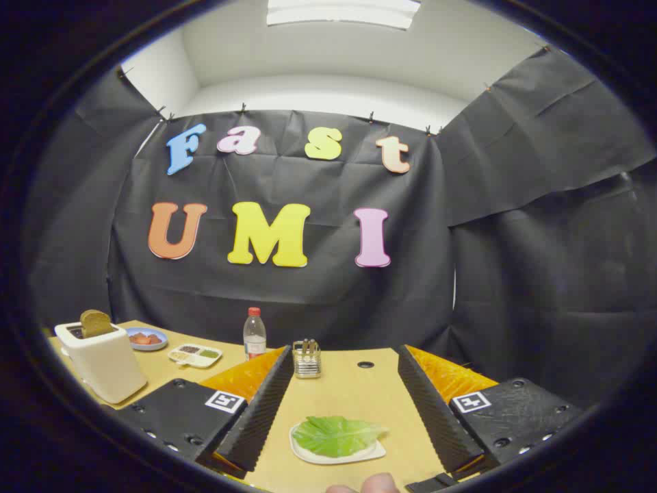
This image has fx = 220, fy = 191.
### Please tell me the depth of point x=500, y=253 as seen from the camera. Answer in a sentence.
Point x=500, y=253 sits 65.8 cm from the camera.

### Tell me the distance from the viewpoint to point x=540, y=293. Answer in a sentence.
From the lens, point x=540, y=293 is about 44.1 cm away.

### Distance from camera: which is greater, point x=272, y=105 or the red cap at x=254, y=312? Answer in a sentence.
Between point x=272, y=105 and the red cap at x=254, y=312, the object deeper in the scene is point x=272, y=105.

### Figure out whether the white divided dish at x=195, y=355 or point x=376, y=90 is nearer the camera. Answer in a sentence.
From the camera's viewpoint, the closer of point x=376, y=90 and the white divided dish at x=195, y=355 is the white divided dish at x=195, y=355.

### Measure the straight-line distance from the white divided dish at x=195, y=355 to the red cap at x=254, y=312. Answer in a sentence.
The real-world distance between the white divided dish at x=195, y=355 and the red cap at x=254, y=312 is approximately 30.2 cm.

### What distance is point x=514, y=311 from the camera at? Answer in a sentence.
Measured from the camera, point x=514, y=311 is 54.1 cm away.

